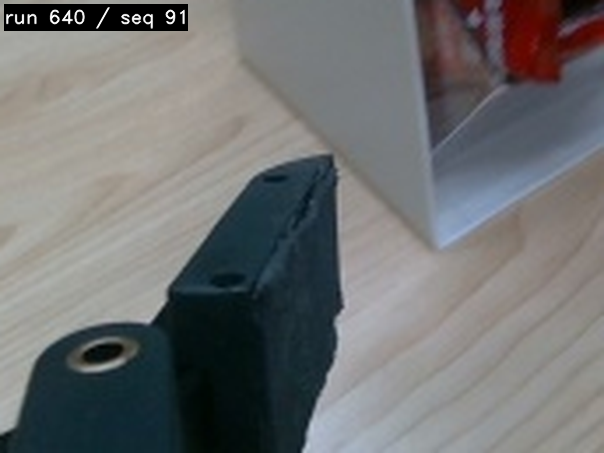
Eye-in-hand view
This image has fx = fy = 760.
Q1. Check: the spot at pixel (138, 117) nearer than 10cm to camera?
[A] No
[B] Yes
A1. A

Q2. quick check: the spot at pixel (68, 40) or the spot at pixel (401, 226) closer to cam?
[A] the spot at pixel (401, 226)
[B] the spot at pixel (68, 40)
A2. A

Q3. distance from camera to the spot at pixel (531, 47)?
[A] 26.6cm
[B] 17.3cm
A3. B

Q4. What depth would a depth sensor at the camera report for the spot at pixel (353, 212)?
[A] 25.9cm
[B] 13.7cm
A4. A

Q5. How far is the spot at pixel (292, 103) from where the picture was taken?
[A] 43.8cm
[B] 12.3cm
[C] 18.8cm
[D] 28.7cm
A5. D

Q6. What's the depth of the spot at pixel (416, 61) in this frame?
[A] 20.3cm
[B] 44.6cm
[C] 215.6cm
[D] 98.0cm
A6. A

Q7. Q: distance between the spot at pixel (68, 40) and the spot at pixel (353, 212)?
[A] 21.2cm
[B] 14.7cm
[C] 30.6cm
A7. B

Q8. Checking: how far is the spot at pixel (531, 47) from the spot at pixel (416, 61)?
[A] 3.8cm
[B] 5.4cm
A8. A

